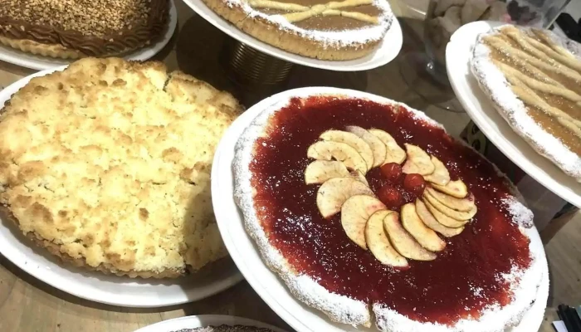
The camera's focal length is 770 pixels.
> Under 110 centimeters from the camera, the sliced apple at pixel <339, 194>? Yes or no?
Yes
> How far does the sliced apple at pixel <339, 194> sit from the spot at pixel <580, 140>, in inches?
9.6
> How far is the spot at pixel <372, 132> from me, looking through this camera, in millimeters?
754
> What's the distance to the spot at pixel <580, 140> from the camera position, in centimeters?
73.0
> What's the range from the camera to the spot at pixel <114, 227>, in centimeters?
73.0
